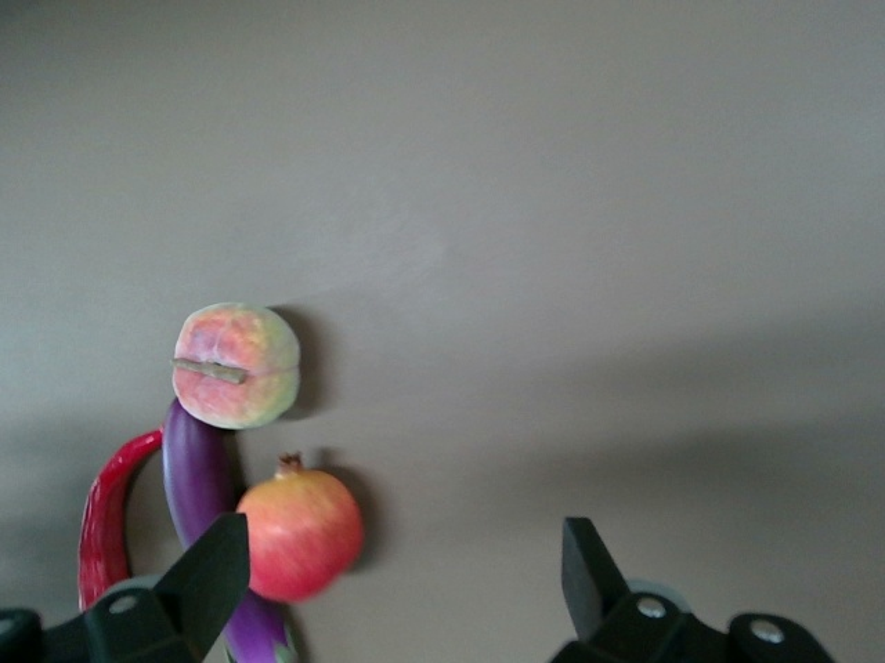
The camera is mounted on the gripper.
[request] Give me the in-plane correction for aiming the gripper at the red chili pepper.
A. right by 23.3 cm, then up by 12.4 cm
B. left by 23.3 cm, then down by 12.4 cm
C. right by 23.3 cm, then down by 12.4 cm
D. left by 23.3 cm, then up by 12.4 cm
[reply] B. left by 23.3 cm, then down by 12.4 cm
[request] You're trying to reach the fruit located at column 238, row 352. Move left or right?
A. right
B. left
[reply] B. left
[request] How far ahead along the tool axis is the red chili pepper from the TCP?
A. 20.5 cm
B. 34.0 cm
[reply] A. 20.5 cm
